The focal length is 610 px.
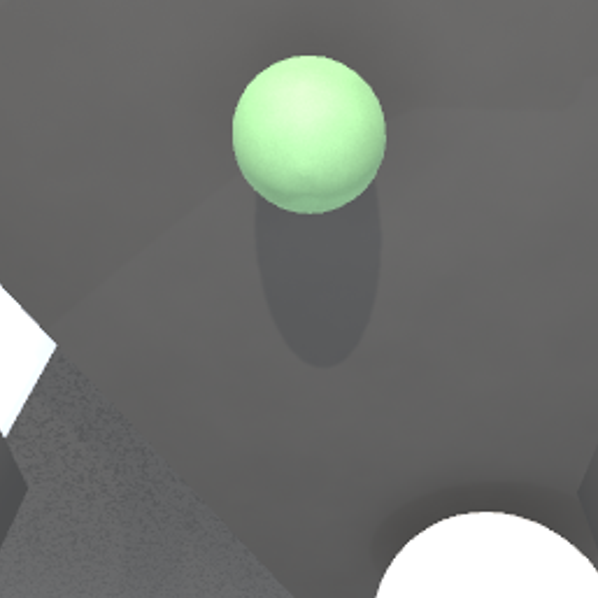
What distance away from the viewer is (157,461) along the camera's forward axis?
1483mm

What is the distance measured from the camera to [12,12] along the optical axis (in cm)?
23.3

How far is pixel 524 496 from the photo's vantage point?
405 millimetres

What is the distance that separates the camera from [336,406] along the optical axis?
360 mm

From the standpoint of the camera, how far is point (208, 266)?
0.989 ft

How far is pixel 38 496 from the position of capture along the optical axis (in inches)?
63.08

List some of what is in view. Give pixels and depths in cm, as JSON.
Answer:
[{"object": "ball", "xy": [308, 133], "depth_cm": 19.7}]

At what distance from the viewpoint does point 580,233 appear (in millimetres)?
274
